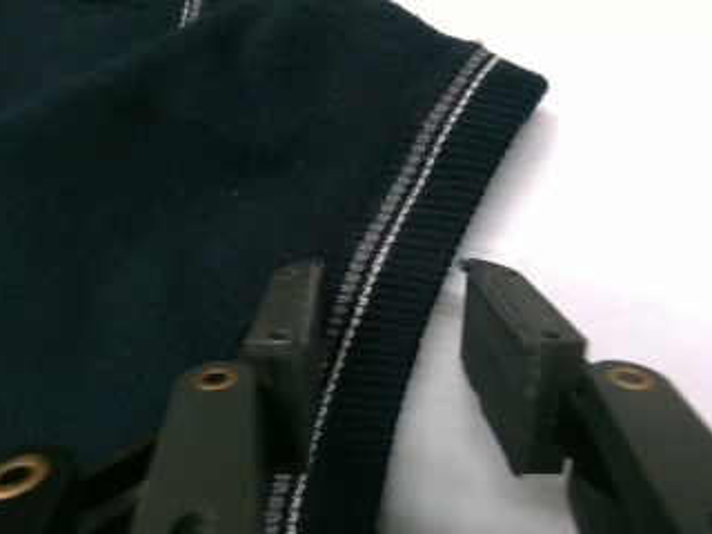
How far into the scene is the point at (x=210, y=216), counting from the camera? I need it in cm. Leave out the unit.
12.6

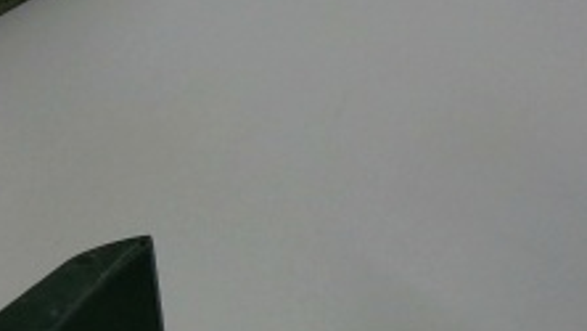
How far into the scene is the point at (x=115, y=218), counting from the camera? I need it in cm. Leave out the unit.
23.4

